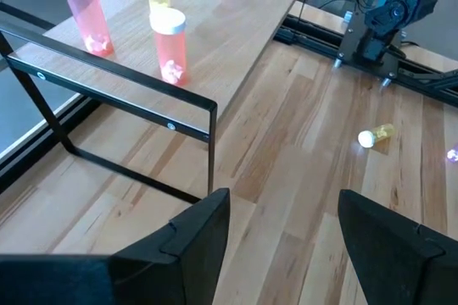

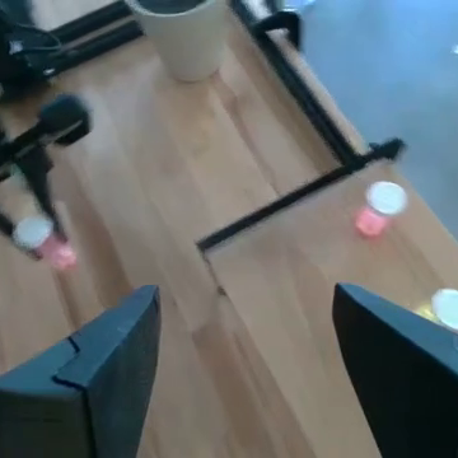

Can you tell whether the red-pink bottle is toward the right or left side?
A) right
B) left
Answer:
A)
